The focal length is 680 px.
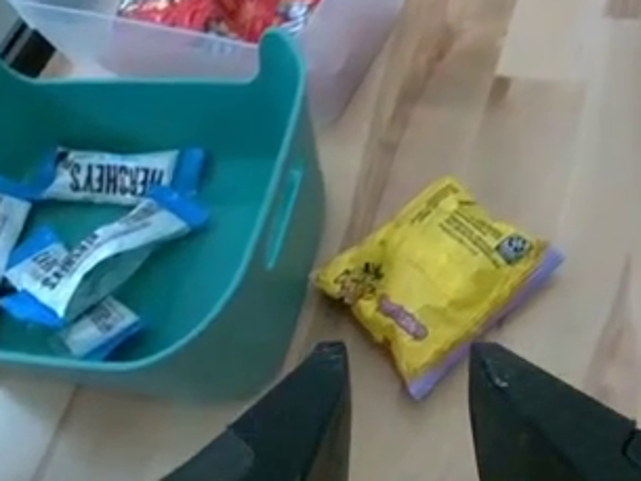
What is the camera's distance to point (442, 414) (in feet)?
0.818

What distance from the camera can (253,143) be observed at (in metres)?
0.318

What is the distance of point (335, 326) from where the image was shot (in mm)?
280

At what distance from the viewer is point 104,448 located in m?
0.279

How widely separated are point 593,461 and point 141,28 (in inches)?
11.48

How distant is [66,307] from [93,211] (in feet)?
0.260

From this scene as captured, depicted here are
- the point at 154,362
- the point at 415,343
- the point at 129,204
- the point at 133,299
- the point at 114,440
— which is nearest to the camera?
the point at 154,362

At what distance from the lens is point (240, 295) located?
21.1 cm

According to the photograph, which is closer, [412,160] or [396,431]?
[396,431]

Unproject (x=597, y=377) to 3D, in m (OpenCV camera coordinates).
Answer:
(0.100, 0.049, 0.241)

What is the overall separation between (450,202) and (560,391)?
0.197 m

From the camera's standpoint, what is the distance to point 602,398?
0.777ft

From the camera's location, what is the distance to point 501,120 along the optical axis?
0.311 meters

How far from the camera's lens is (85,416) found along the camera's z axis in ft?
0.949

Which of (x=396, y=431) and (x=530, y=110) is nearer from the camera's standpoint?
(x=396, y=431)

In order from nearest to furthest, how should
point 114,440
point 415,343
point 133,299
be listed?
1. point 415,343
2. point 114,440
3. point 133,299

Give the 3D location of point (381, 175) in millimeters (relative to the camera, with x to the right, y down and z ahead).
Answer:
(28, -30, 314)

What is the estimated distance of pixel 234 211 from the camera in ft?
1.051

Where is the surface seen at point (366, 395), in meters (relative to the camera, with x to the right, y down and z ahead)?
(0.018, 0.060, 0.261)

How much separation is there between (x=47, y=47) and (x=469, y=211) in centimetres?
28.8

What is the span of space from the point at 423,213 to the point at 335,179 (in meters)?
0.057

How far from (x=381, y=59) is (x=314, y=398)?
29.3cm

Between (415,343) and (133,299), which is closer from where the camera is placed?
(415,343)
